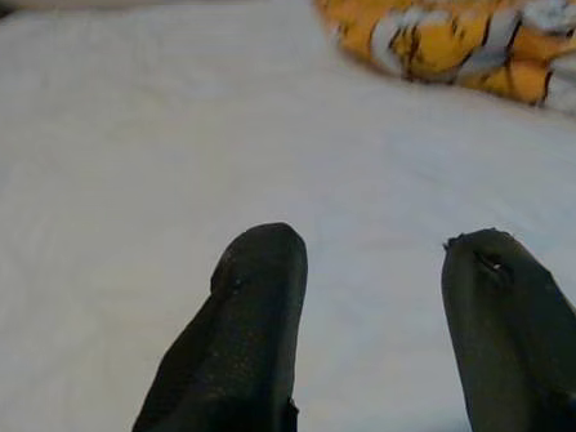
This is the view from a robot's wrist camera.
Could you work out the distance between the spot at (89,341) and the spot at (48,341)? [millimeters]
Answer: 27 mm
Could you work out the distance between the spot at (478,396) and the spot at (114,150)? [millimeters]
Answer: 543 mm
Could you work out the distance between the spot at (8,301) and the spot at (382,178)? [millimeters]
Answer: 317 mm
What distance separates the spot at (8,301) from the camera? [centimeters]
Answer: 38.4 cm
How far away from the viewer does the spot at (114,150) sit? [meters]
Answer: 0.570 m
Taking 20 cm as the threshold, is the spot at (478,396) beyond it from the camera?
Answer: no
